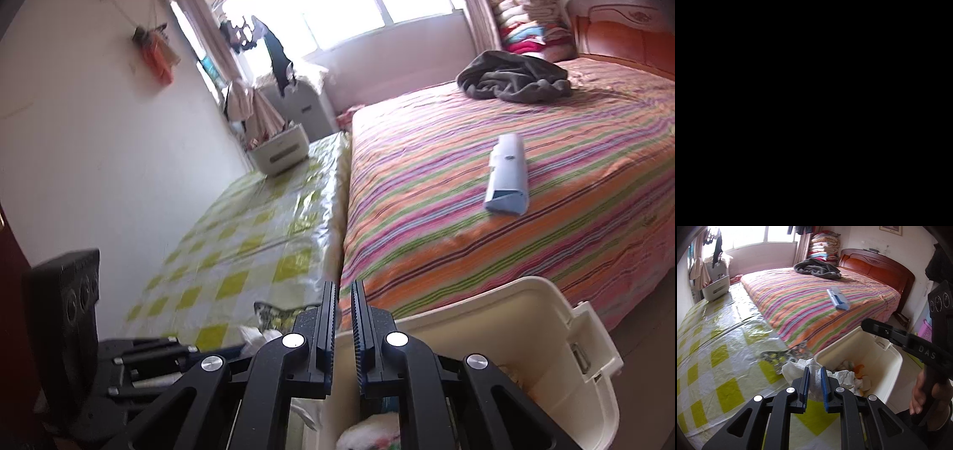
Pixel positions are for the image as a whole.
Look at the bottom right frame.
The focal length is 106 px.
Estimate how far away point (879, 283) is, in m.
1.37
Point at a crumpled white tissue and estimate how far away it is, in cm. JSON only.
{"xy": [794, 370], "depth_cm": 12.3}
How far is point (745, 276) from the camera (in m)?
0.85
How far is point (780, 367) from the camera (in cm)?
17.8
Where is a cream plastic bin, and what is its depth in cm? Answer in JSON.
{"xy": [896, 356], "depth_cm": 23.5}
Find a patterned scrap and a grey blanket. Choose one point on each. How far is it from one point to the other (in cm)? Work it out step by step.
Patterned scrap: pixel (773, 355), depth ≈ 19.6 cm
Grey blanket: pixel (816, 268), depth ≈ 73.8 cm
Offset across the image ≈ 66.7 cm
Depth offset = 73.8 - 19.6 = 54.2 cm
Straight-line distance = √(offset across the image² + depth offset²) = √(66.7² + 54.2²) = 85.9 cm
